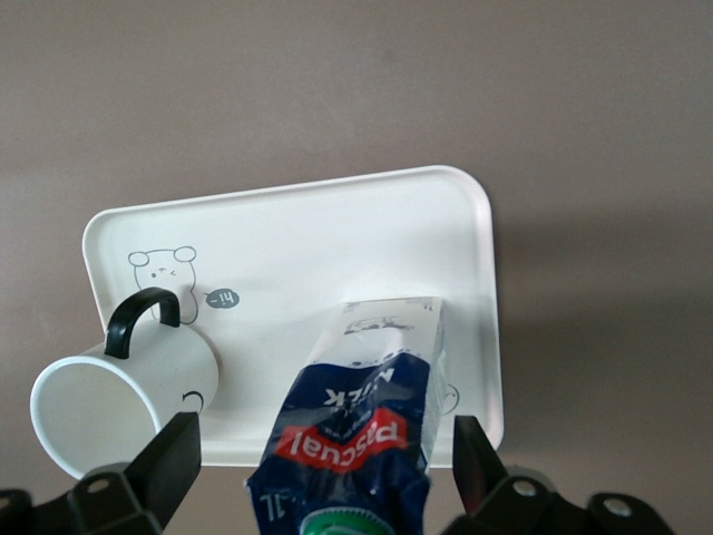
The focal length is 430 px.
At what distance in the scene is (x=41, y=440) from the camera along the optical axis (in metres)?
0.283

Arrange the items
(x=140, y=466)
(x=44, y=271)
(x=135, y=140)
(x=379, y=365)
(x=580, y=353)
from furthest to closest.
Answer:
(x=44, y=271) > (x=135, y=140) > (x=580, y=353) > (x=379, y=365) > (x=140, y=466)

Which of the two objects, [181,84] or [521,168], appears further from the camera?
[181,84]

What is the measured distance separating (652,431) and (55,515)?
34.5 cm

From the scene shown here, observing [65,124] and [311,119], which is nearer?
[311,119]

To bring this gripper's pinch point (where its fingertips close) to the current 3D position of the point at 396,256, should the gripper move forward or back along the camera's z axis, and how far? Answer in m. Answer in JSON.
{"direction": "forward", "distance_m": 0.137}

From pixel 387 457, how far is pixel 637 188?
236 mm

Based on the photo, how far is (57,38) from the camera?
0.312 metres

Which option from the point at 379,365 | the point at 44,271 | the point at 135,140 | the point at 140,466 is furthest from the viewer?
the point at 44,271

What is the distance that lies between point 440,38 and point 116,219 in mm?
269

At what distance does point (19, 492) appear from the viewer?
0.317 ft

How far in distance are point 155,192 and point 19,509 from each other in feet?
0.883

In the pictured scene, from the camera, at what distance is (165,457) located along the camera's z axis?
119mm

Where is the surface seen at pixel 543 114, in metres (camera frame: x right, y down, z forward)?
(0.114, -0.096, 0.266)

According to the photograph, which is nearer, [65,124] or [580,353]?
[580,353]

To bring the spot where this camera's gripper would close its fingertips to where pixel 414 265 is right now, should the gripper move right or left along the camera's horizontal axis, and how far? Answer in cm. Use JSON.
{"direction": "right", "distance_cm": 4.9}

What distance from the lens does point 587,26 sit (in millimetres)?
252

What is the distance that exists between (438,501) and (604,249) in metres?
0.228

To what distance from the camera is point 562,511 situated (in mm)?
102

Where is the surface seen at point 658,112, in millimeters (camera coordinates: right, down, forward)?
(179, -94, 255)

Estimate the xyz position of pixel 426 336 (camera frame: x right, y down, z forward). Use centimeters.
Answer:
(3.5, 3.5, 22.6)

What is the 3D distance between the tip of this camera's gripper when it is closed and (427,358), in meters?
0.061

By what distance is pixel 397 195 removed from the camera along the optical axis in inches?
11.43

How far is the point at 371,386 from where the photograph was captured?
18.0 cm

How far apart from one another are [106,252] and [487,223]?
291 mm

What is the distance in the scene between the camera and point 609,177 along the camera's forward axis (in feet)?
0.877

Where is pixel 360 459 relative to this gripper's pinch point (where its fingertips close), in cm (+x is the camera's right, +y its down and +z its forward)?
(1.1, 0.5, -1.8)
